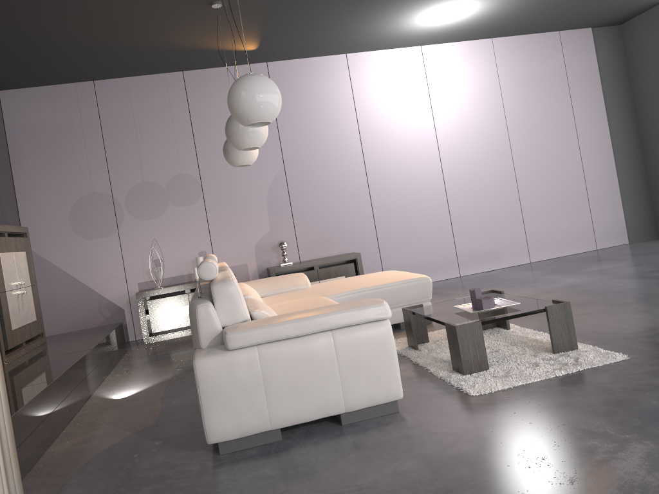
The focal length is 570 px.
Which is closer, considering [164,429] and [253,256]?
[164,429]

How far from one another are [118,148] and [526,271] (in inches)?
196

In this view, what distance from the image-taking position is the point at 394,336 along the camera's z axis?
4.41m

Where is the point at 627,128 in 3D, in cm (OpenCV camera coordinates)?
(411, -125, 787)

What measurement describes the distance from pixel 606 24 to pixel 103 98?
6.59 m

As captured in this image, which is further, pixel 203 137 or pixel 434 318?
pixel 203 137

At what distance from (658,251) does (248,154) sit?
4871 mm

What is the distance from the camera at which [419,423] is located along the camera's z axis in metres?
2.52

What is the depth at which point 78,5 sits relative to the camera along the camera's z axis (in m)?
4.57

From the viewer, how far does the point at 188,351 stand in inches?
206

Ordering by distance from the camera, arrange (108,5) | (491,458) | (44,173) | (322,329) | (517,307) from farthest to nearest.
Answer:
(44,173)
(108,5)
(517,307)
(322,329)
(491,458)

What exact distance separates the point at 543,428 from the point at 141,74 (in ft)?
19.1

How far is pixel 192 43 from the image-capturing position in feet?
19.2

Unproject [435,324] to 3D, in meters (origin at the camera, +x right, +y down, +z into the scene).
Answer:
(0.85, 0.85, 4.59)

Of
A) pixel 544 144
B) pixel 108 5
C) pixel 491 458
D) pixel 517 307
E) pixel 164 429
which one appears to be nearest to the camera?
pixel 491 458

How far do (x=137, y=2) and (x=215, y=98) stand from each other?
6.93 ft

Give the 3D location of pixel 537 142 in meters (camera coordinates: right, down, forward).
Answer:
(2.76, -1.01, 7.57)

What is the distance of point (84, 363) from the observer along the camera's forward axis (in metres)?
4.09

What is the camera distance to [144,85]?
6608mm

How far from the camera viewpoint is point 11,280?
4.59 meters

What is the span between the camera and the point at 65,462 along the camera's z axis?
9.13ft

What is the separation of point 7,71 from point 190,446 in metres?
4.75

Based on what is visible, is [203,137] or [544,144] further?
[544,144]
